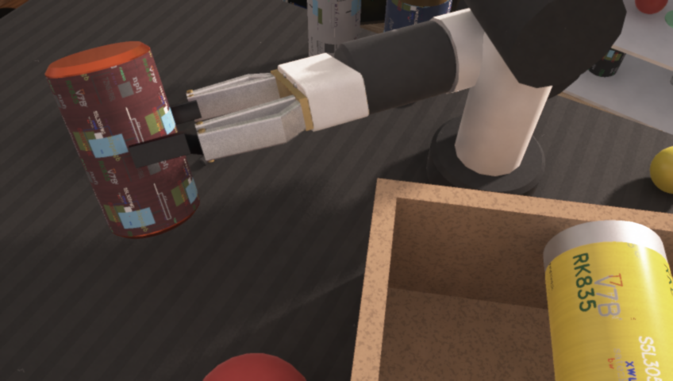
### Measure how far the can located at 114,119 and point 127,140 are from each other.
approx. 1.5cm

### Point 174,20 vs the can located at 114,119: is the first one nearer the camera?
nope

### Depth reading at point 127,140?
approx. 35.7cm

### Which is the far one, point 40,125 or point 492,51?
point 40,125

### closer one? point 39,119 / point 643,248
point 643,248

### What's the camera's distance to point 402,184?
approx. 36.4cm

